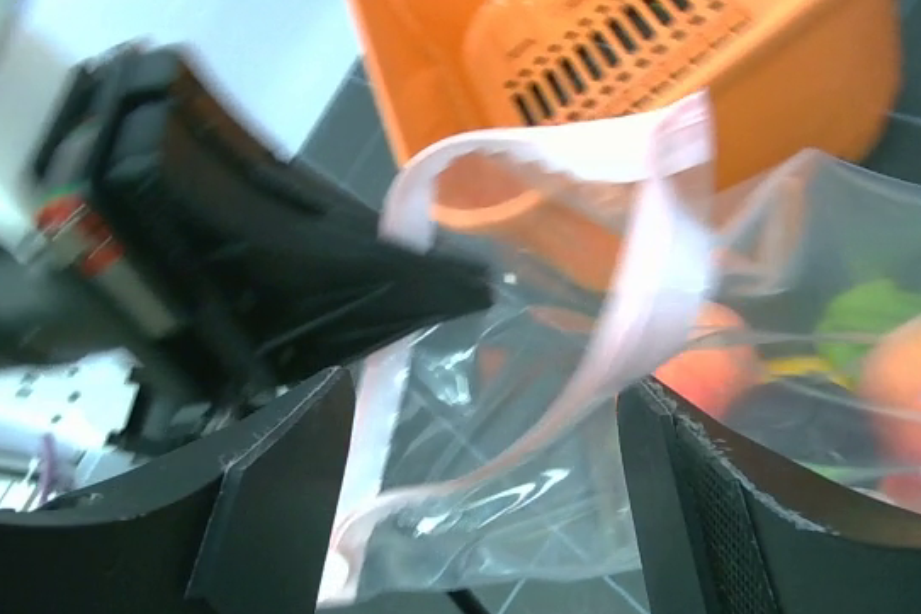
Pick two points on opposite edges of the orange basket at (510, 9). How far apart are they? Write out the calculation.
Real size: about 31.6 cm
Opposite edges: (362, 41), (898, 41)
Size in the image = 898 - 362 = 536 px
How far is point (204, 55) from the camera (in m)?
0.709
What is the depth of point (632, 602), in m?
0.381
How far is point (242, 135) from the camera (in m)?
0.189
